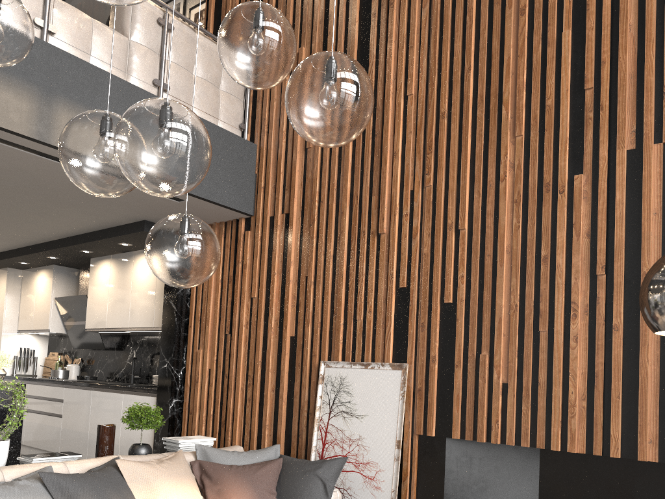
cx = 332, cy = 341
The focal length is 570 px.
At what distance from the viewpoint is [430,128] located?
147 inches

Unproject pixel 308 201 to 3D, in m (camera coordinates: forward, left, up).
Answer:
(4.36, 0.18, 1.08)

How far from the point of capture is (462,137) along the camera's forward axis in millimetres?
3568

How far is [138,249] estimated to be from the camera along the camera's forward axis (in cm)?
585

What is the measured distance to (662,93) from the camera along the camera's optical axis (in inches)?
115

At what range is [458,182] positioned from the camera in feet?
11.8

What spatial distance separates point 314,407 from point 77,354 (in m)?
4.44

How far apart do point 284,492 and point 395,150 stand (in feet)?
7.83

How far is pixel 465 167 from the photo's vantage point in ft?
11.6

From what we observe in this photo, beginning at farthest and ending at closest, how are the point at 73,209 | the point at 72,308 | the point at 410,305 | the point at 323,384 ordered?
1. the point at 72,308
2. the point at 73,209
3. the point at 323,384
4. the point at 410,305

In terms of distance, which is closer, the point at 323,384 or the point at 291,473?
the point at 291,473

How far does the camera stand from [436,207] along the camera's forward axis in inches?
144

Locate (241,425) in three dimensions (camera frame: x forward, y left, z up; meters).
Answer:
(4.62, 0.74, -0.68)

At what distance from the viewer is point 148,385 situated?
20.0 ft

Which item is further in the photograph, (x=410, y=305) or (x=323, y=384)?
(x=323, y=384)

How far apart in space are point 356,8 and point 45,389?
5.12m

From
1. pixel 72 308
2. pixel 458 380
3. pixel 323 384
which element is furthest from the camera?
pixel 72 308

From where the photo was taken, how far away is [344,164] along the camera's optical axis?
415 centimetres

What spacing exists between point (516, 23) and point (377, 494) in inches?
119

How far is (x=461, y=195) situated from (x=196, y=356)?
107 inches

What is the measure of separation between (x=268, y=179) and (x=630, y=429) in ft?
10.5

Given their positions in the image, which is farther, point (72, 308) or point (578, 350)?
point (72, 308)

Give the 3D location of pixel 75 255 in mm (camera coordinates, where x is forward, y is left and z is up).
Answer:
(6347, 2868, 964)
